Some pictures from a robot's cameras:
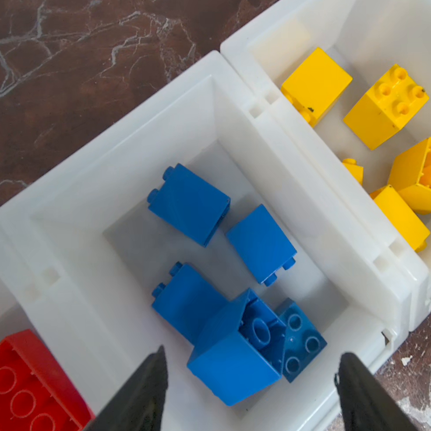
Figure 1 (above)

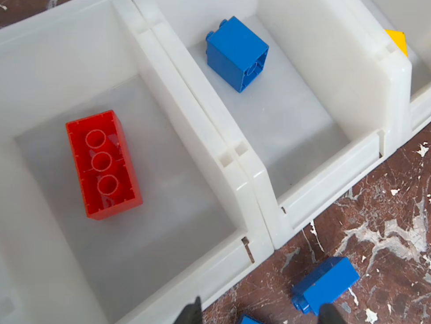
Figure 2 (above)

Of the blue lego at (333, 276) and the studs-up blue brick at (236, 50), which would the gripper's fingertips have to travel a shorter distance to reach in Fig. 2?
The blue lego
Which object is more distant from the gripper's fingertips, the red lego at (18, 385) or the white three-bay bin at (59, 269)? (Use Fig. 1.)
The red lego
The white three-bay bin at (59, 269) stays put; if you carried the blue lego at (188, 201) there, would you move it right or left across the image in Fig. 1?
Left
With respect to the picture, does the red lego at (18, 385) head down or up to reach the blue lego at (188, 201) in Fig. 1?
Up
